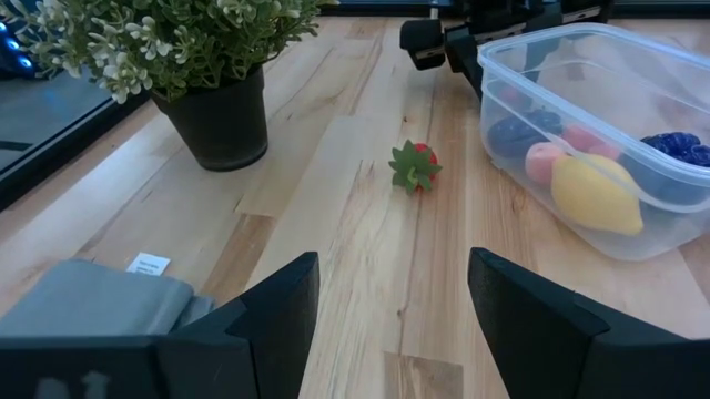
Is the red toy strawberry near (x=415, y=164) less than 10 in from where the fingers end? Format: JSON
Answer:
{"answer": true}
